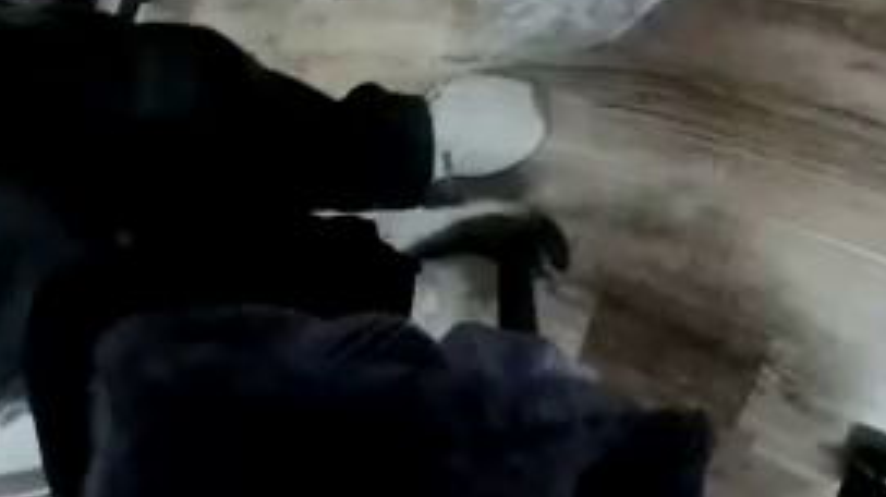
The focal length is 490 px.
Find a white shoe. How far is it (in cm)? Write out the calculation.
Position in the image: (485, 125)
Edges: (432, 130), (546, 121)
Apparent size = √((546 - 432)² + (130 - 121)²) = 114 px
Real size ≈ 13.3 cm
Distance = focal length × real size / apparent size = 490 × 13.3 / 114 = 57.2 cm
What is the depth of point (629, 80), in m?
0.457
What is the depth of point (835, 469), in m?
0.340
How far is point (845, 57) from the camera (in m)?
0.316
